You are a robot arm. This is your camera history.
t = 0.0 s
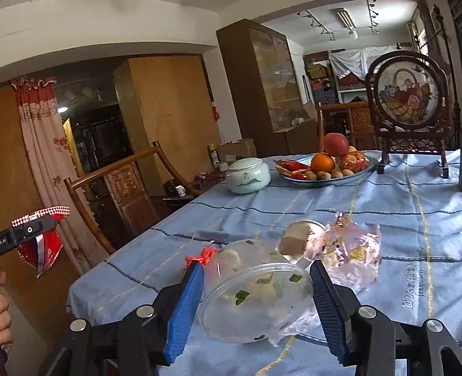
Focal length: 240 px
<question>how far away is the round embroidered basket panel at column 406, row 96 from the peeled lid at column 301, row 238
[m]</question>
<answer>0.54</answer>
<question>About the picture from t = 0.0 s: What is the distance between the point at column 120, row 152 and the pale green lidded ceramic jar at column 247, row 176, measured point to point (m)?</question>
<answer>3.86</answer>
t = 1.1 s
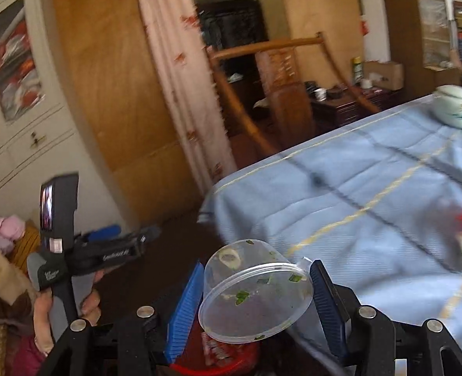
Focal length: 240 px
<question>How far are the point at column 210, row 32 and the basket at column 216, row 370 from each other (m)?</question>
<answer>4.05</answer>
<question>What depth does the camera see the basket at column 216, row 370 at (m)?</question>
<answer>0.30</answer>
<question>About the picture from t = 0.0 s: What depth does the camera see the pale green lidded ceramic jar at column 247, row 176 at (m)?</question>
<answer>0.69</answer>
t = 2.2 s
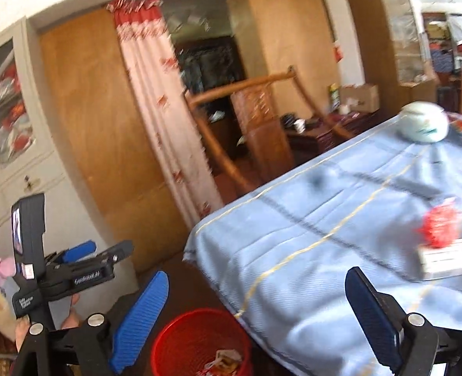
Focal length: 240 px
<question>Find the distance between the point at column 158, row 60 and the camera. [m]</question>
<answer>1.45</answer>
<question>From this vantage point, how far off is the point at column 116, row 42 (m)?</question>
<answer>1.26</answer>
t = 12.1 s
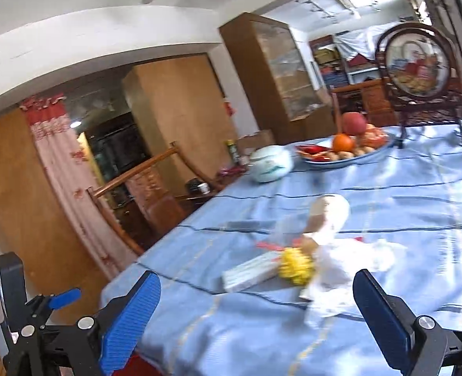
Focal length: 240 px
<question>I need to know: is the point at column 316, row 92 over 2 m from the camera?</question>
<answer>Yep</answer>
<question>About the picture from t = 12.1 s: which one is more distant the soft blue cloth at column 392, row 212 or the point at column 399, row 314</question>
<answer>soft blue cloth at column 392, row 212</answer>
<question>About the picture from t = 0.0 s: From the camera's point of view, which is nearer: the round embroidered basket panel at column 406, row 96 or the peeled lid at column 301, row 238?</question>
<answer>peeled lid</answer>
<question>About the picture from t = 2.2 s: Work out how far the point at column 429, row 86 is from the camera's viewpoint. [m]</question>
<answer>1.94</answer>
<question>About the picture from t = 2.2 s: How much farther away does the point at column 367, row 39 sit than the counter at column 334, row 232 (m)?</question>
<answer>1.52</answer>
